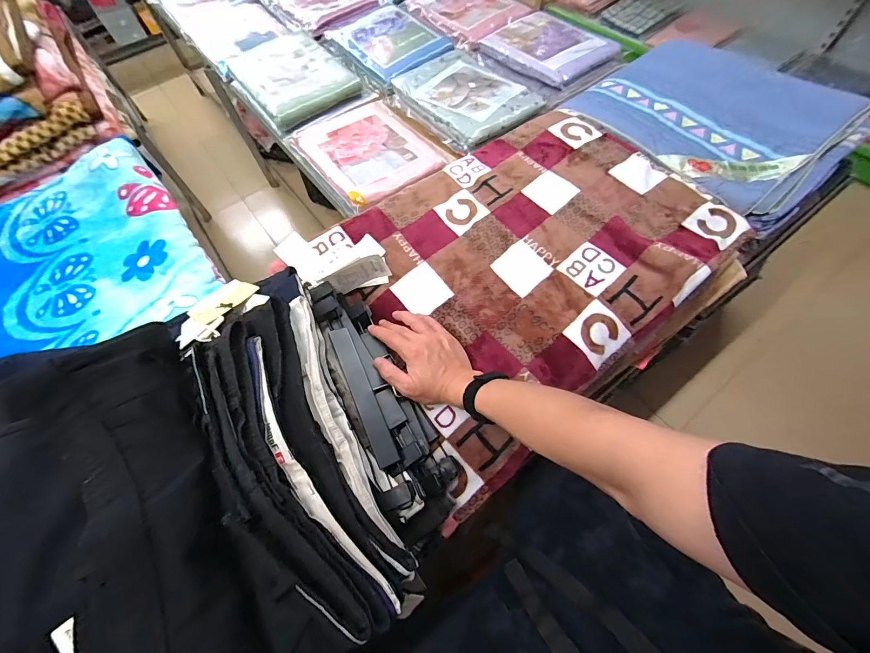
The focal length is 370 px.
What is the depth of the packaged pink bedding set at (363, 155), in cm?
97.2
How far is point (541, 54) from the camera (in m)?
1.106
